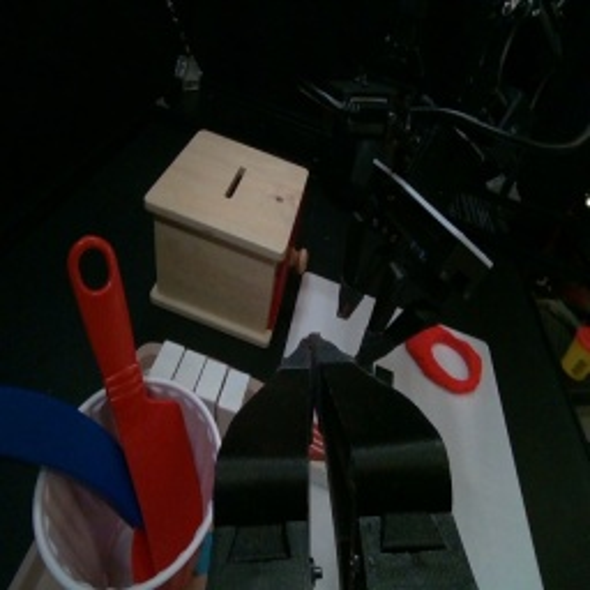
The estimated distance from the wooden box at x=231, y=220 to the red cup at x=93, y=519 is 9 inches.
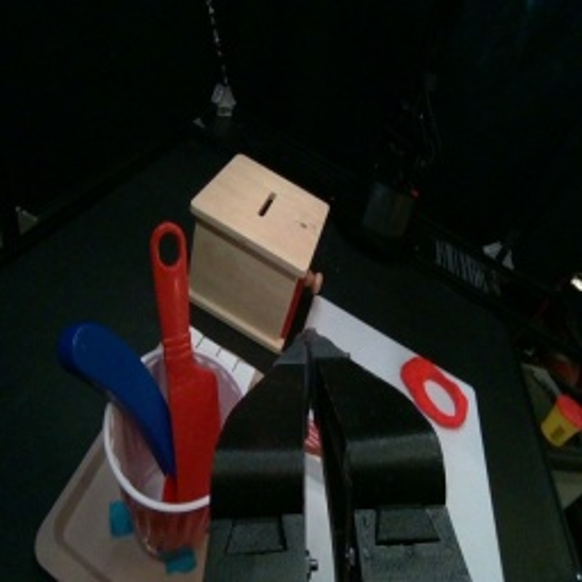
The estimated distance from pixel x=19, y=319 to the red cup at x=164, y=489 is 10 inches.
